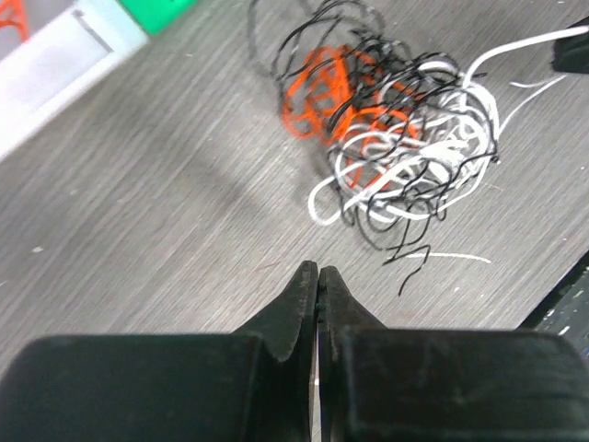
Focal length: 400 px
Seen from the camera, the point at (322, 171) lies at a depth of 24 cm.
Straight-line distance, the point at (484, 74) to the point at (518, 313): 18 cm.
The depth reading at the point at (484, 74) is 24 cm.
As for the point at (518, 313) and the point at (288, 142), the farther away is the point at (518, 313).
